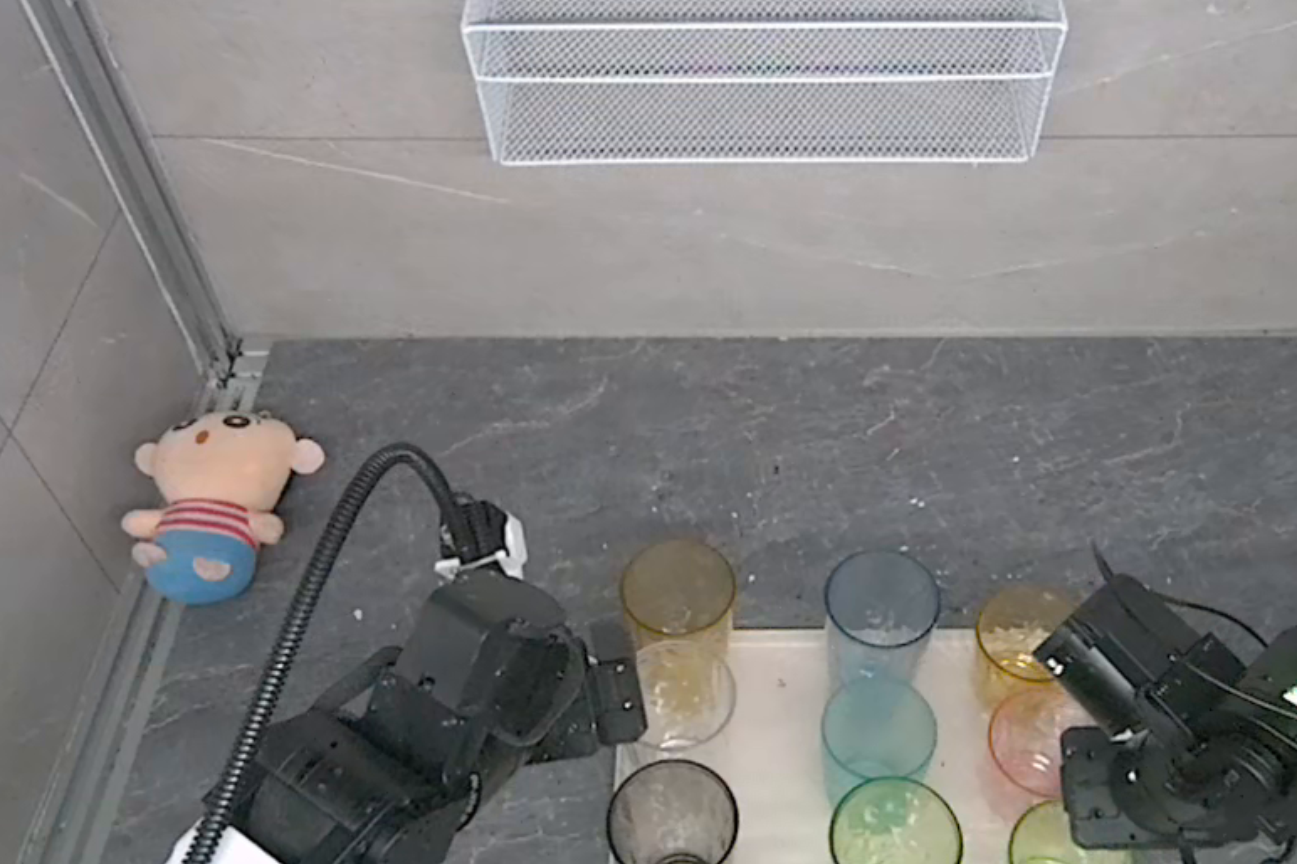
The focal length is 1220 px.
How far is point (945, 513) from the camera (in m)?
1.107
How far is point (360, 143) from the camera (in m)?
1.091
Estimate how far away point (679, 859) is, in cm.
88.8
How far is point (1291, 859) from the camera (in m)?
0.585
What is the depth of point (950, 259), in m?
1.206
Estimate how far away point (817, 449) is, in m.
1.151
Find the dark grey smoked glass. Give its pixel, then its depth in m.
(669, 849), 0.886 m
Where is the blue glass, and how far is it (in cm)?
(882, 614), 94.1 cm
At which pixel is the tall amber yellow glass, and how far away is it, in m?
(672, 589), 0.866 m
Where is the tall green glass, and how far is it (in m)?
(903, 824), 0.761 m
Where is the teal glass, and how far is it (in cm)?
(869, 728), 96.3 cm
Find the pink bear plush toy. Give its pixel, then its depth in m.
(222, 478), 1.038 m
